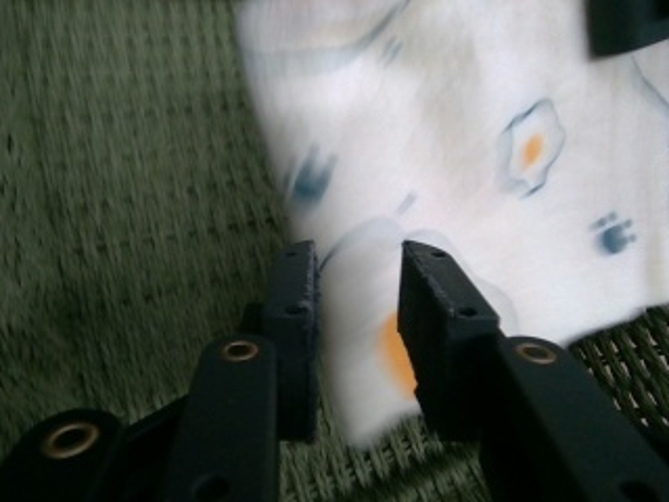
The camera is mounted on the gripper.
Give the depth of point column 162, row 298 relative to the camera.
21.4 centimetres from the camera.

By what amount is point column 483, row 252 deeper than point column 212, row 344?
That's about 8.7 centimetres.

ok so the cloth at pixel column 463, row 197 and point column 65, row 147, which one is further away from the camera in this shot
Point column 65, row 147.

